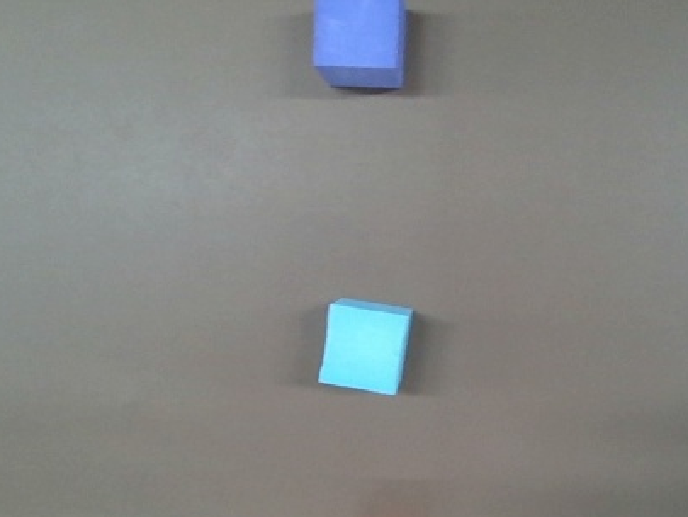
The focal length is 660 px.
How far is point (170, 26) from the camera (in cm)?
53.3
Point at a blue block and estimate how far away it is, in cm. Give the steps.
Pixel: (359, 45)
Edge pixels: (315, 32), (405, 32)
Size in pixels = 405 - 315 = 90 px
True size: about 6.4 cm
Distance = focal length * true size / size in pixels = 660 * 6.4 / 90 = 46.9 cm
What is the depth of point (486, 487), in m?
0.57
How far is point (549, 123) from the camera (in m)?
0.52
